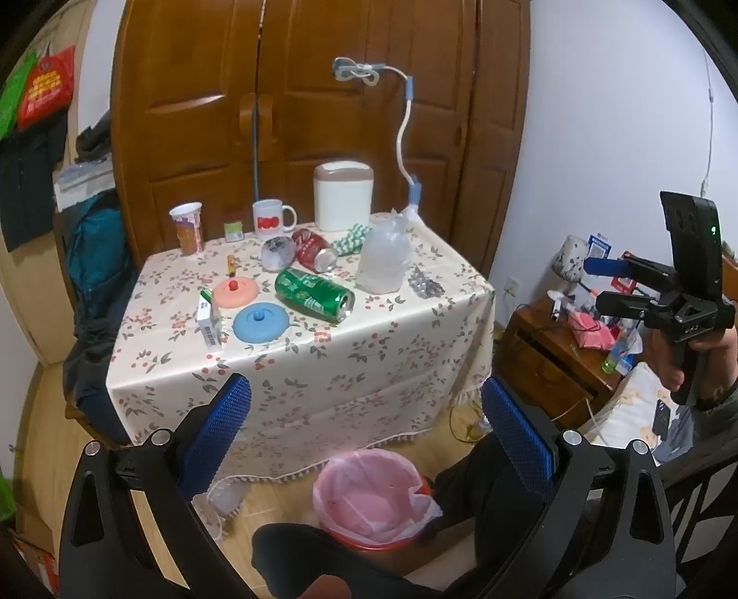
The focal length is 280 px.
The worktop located at (369, 350) closer than the pink-lined waste bin located at (369, 498)?
[A] No
[B] Yes
[B] Yes

The green can located at (315, 295) — depth?
[A] 18 inches
[B] 10 inches
[C] 3 inches
[D] 5 inches
[A] 18 inches

What's the camera's distance to the spot at (221, 318)?
[A] 10 inches
[B] 18 inches
[B] 18 inches

